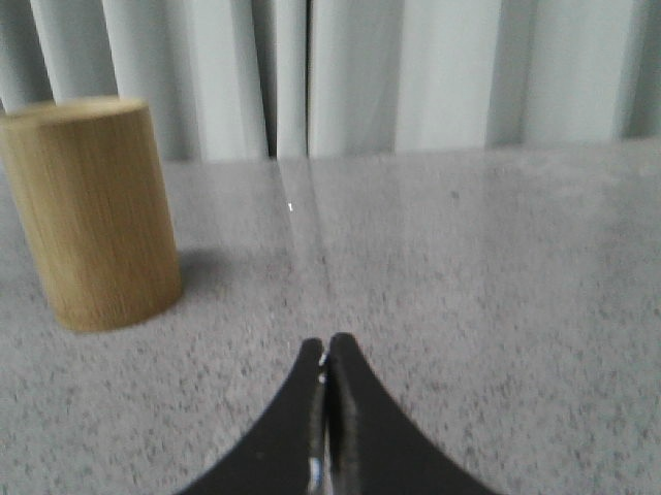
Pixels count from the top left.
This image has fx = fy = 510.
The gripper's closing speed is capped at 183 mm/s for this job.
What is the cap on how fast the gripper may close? The gripper's closing speed is capped at 183 mm/s.
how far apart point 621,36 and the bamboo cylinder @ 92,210 24.7 in.
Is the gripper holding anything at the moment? No, nothing.
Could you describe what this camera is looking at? A tan, wood-like cylindrical object stands at the left on a speckled grey surface, with pale vertical folds or panels behind it. The dark, pointed tips of the gripper come up from the bottom of the view, and the rest of the surface is mostly empty.
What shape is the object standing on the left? It is roughly a cylinder, with a rounded bottom edge.
